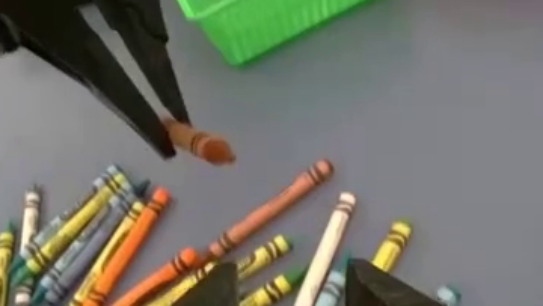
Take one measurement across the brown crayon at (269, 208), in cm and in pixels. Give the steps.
Actual size ≈ 8.2 cm
Edges: (209, 253), (331, 163)
Apparent size = √((331 − 209)² + (253 − 163)²) = 152 px
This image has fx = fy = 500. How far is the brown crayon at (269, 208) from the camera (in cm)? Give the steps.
Depth = focal length × actual size ÷ apparent size = 500 × 8.2 ÷ 152 = 27.0 cm
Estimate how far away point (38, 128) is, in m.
0.366
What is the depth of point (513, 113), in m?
0.255
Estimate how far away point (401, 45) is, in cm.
30.0
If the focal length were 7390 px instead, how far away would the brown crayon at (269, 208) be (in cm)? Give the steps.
Depth = focal length × actual size ÷ apparent size = 7390 × 8.2 ÷ 152 = 398.7 cm
